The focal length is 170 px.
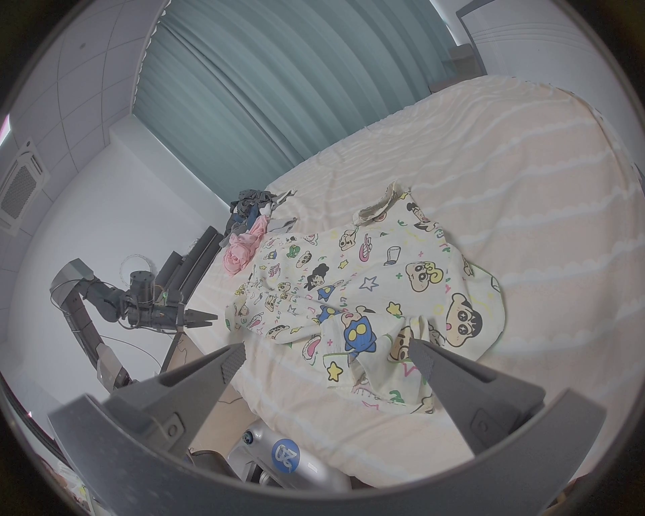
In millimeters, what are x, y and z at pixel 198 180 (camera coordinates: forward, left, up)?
(2257, 1946, 1222)

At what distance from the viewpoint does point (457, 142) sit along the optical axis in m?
0.30

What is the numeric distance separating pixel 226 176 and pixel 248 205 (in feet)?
5.41

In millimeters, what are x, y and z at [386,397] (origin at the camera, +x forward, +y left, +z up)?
(131, -61, -131)

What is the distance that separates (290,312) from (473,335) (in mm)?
278

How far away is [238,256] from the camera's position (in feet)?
2.16

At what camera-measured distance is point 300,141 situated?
145.7 centimetres

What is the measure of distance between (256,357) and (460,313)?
368 millimetres

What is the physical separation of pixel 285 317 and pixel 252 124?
1867 mm

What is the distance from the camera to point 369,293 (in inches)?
9.35

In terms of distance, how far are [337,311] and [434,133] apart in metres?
0.58

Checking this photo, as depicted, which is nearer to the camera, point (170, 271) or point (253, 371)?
point (253, 371)

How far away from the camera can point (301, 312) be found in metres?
0.30

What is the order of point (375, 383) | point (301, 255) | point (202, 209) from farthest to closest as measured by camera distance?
point (202, 209)
point (301, 255)
point (375, 383)

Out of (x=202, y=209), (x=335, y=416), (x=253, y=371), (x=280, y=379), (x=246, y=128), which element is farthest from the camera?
(x=202, y=209)

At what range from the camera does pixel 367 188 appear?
18.00 inches

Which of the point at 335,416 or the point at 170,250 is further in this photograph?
the point at 170,250

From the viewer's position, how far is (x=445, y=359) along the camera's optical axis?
0.06 meters

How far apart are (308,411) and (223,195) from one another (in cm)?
295.8

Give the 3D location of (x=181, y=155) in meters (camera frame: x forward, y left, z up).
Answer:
(1.906, 2.085, 1.528)

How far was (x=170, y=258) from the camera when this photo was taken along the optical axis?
6.311ft

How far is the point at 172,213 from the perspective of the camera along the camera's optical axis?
6.564ft

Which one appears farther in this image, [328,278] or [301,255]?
[301,255]
